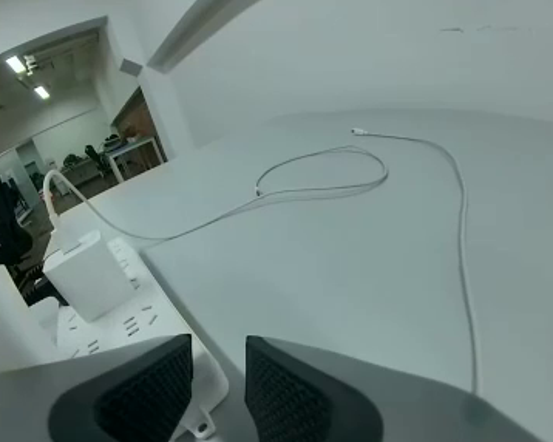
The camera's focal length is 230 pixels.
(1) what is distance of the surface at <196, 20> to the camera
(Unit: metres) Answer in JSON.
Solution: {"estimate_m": 1.219}
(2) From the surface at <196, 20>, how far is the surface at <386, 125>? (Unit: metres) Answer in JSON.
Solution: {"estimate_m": 1.541}
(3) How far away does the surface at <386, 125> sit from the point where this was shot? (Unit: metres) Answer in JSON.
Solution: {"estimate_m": 0.523}
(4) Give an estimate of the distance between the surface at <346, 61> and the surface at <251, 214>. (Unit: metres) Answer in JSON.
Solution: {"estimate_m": 0.895}
